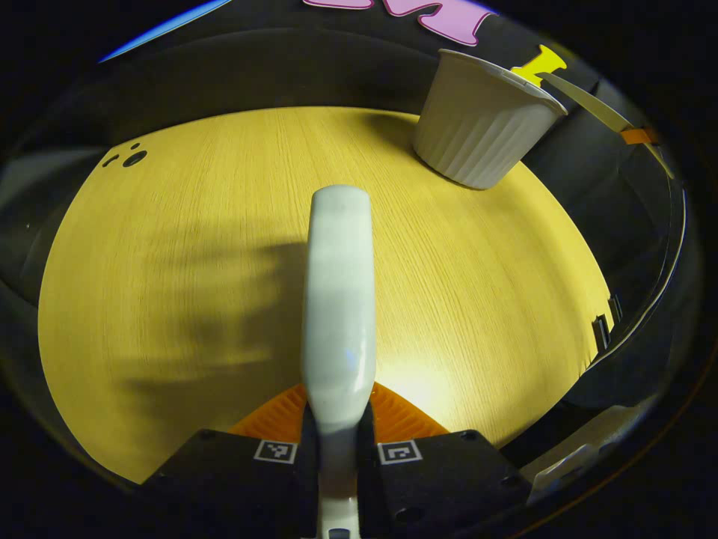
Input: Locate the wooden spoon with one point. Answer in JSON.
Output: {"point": null}
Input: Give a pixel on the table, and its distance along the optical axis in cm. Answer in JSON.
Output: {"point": [193, 224], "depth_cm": 18.9}
